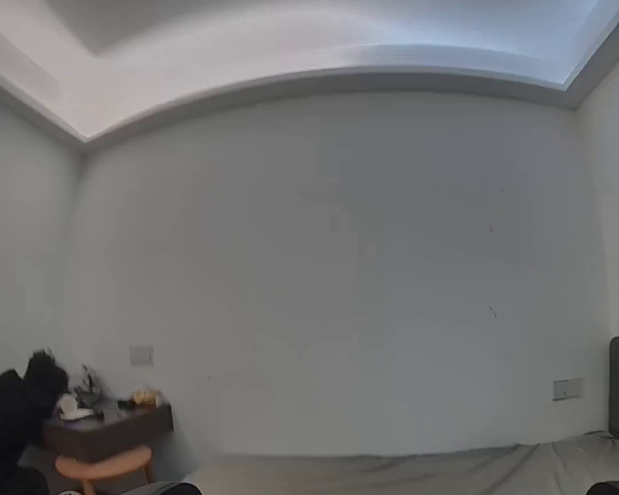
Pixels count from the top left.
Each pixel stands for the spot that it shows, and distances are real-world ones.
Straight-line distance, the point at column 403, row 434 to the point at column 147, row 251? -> around 162 centimetres
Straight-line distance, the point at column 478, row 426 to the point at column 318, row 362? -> around 79 centimetres
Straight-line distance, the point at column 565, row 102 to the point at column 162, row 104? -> around 233 centimetres
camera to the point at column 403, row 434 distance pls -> around 122 centimetres
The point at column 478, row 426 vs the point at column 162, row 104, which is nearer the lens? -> the point at column 478, row 426
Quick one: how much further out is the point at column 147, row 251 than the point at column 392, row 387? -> around 45 centimetres
